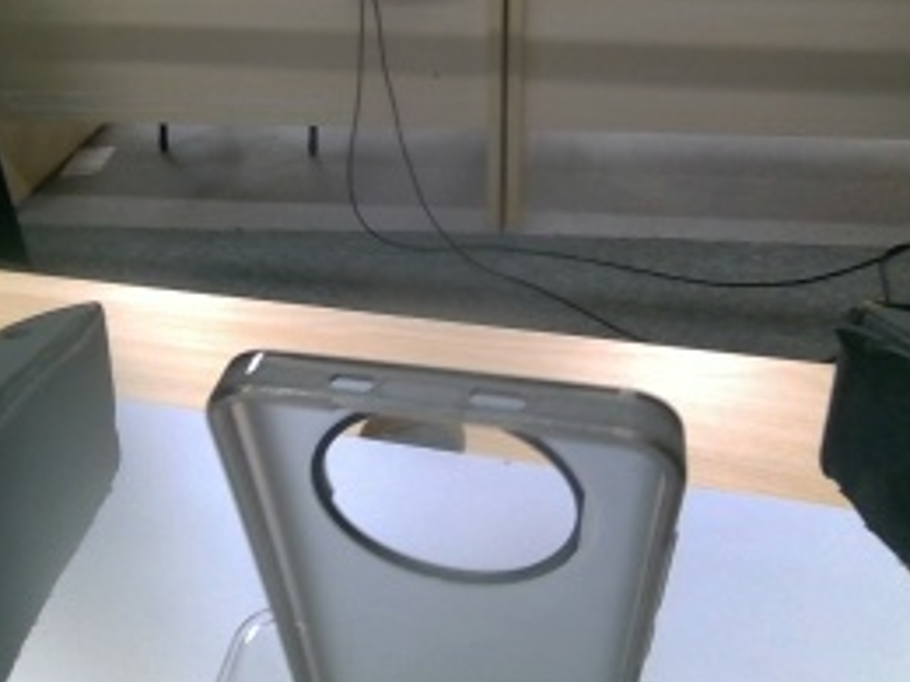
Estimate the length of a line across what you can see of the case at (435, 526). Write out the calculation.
Real span: about 8.0 cm
Endpoints: (246, 526), (677, 526)
Span in pixels = 677 - 246 = 431 px
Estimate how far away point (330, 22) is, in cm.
137.2
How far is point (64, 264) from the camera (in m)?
1.701
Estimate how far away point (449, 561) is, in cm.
27.9
